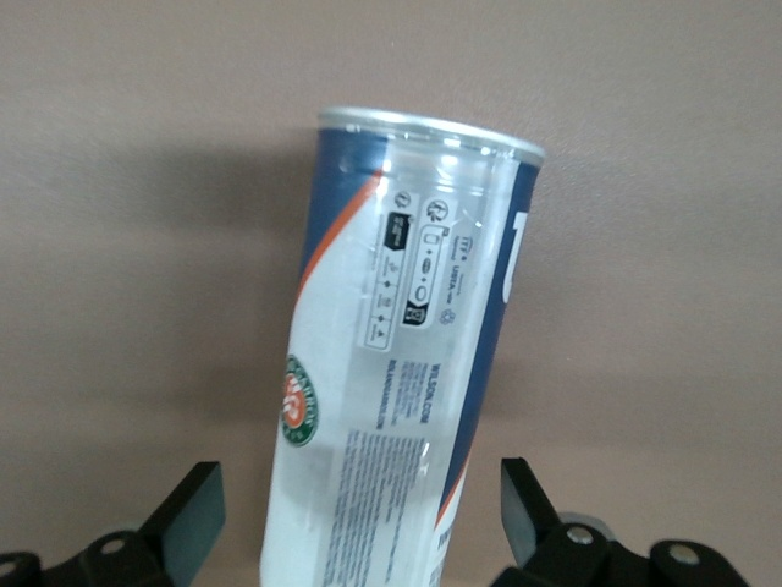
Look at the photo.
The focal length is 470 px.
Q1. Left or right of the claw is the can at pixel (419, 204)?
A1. Right

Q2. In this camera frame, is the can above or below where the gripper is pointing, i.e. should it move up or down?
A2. Up

